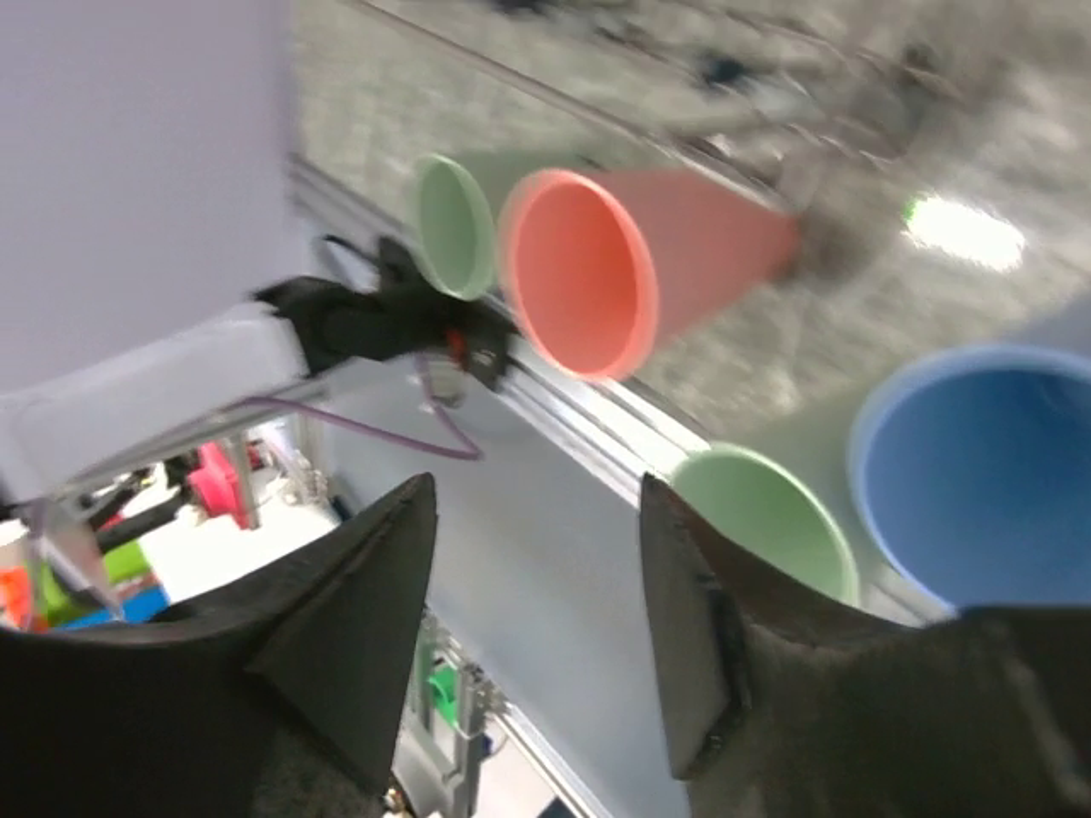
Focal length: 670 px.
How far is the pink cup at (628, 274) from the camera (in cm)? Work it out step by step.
Physical size ≈ 13.8 cm
Endpoints: (502, 274), (776, 274)
Size in pixels = 776 − 502 = 274 px
Distance from the camera = focal length × physical size / size in pixels = 670 × 13.8 / 274 = 33.7 cm
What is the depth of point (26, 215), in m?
0.601
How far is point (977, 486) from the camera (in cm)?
23.1
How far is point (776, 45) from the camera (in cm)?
30.9
